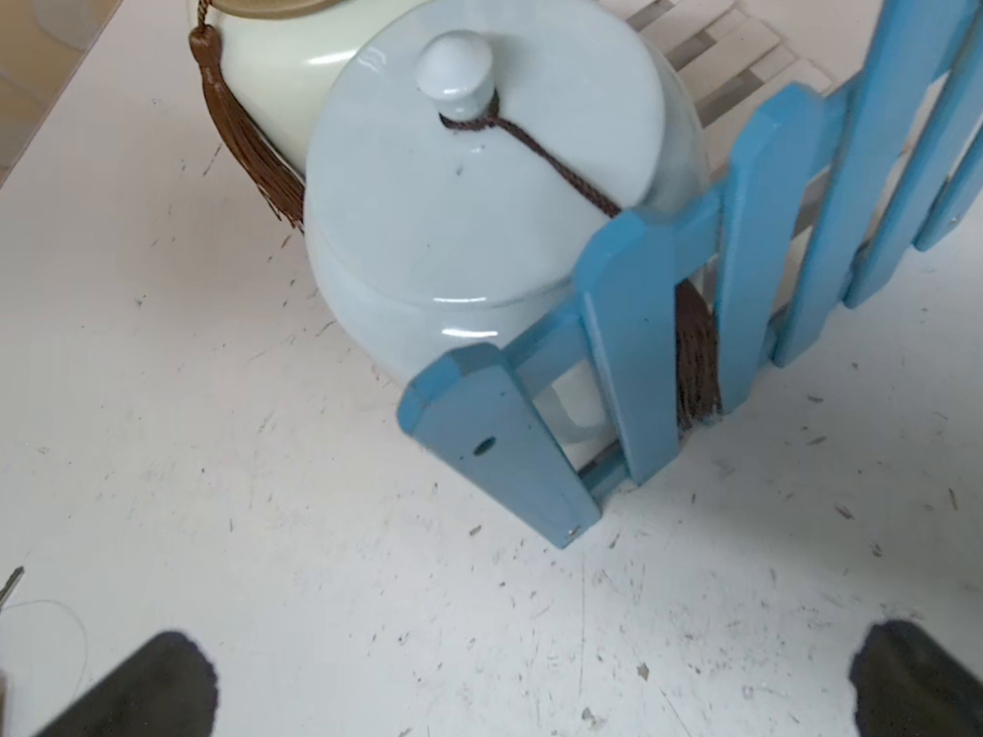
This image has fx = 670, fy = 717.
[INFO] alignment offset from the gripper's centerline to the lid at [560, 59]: right 1 cm, up 6 cm
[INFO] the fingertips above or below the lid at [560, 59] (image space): below
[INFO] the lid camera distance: 18 cm
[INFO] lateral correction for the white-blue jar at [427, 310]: left
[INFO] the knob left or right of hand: left
